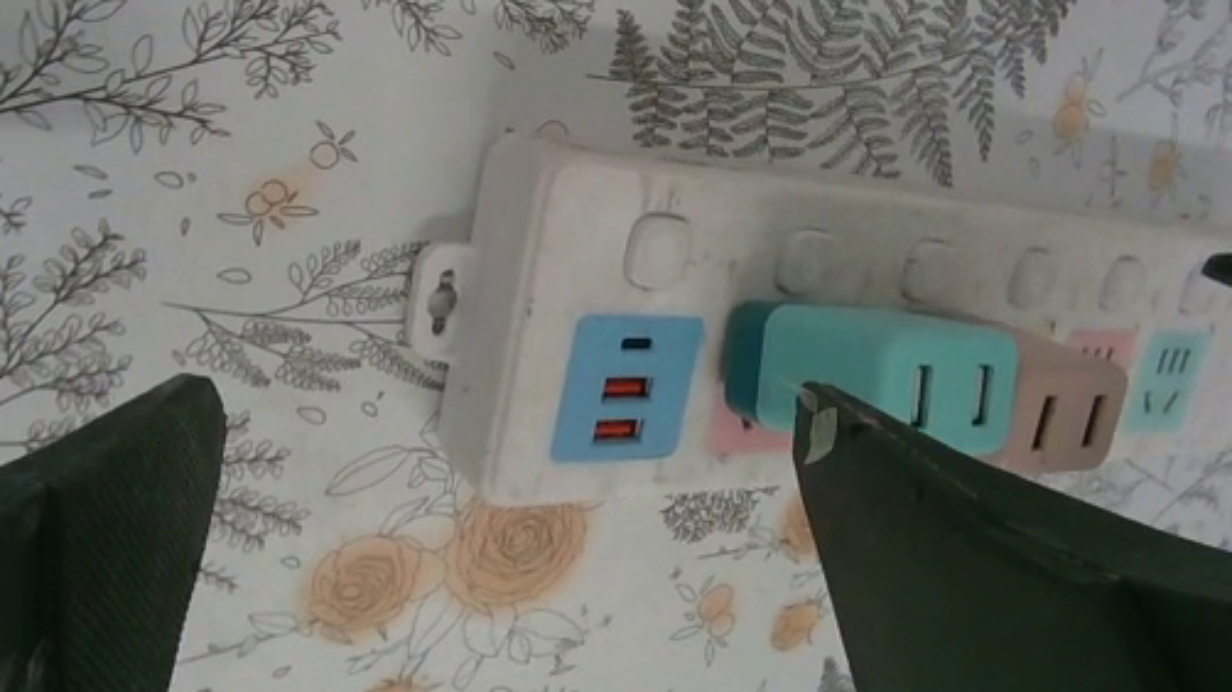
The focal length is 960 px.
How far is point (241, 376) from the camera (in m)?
0.20
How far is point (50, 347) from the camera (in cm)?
18.5
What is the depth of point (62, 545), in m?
0.10
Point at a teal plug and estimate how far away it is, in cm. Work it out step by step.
Pixel: (943, 374)
Edges: (725, 356), (1015, 392)
Apparent size = √((1015 − 725)² + (392 − 356)²) = 292 px
True size ≈ 5.9 cm
Depth = focal length × true size ÷ apparent size = 960 × 5.9 ÷ 292 = 19.4 cm
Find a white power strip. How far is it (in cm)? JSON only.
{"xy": [585, 231], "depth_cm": 19.3}
